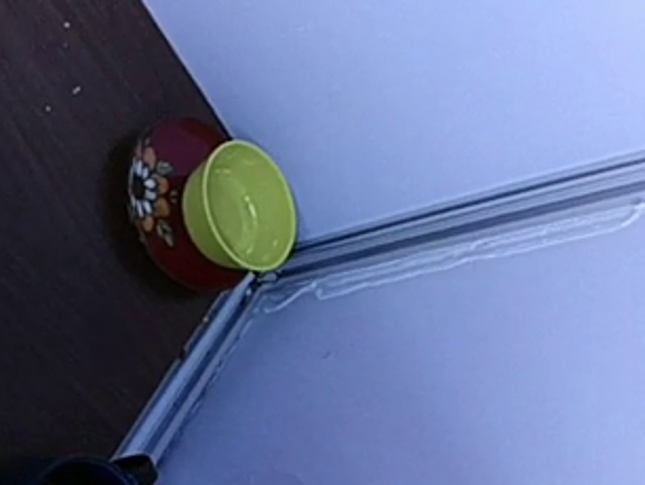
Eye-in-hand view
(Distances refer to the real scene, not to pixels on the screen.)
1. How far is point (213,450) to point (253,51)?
roughly 0.343 m
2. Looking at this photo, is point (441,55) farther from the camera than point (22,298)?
yes
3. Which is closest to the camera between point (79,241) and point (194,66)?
point (79,241)
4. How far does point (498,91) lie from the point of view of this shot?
roughly 0.559 m
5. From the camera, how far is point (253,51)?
roughly 0.622 m
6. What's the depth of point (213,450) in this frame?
roughly 0.544 m
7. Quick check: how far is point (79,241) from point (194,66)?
roughly 0.223 m
